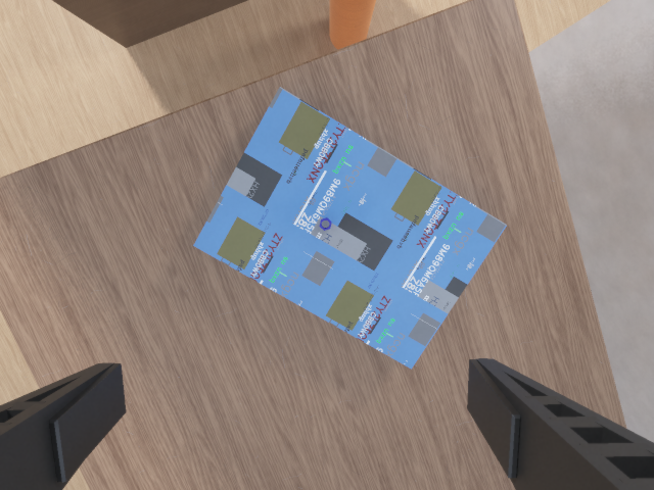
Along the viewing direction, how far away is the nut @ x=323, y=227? 14 inches
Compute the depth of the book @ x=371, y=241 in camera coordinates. 14 inches
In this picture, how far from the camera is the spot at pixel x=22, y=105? 40 inches
